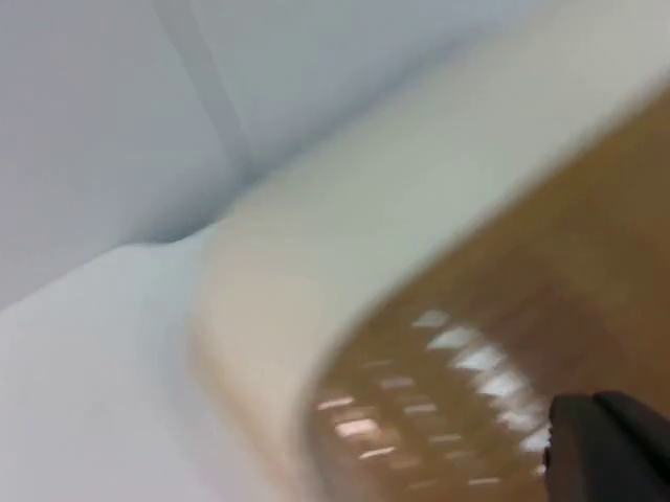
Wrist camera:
is the spot at pixel (229, 191) nearer to camera compared to the spot at pixel (213, 483)
(yes/no)

no

How far away from the viewer does the spot at pixel (207, 207) sit? Tell me briefly.

0.596m.

What's the depth to the spot at pixel (354, 46)? Answer in a sentence.

I'd estimate 0.565m.

